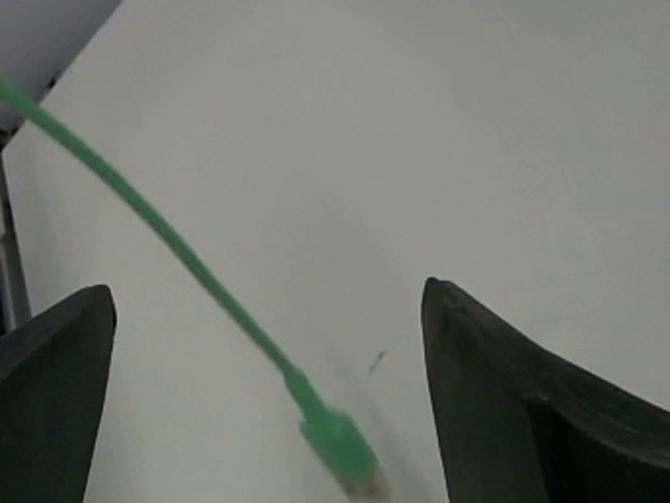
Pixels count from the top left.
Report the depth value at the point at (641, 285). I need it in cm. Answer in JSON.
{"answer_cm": 25.3}

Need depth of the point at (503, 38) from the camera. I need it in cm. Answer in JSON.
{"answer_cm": 33.1}

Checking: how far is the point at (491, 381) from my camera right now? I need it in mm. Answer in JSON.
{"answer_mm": 102}

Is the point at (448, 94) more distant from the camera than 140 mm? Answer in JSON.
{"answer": true}

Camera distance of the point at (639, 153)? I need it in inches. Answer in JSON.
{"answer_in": 10.7}

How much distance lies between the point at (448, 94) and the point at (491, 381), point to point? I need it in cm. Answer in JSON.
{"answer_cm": 25.4}

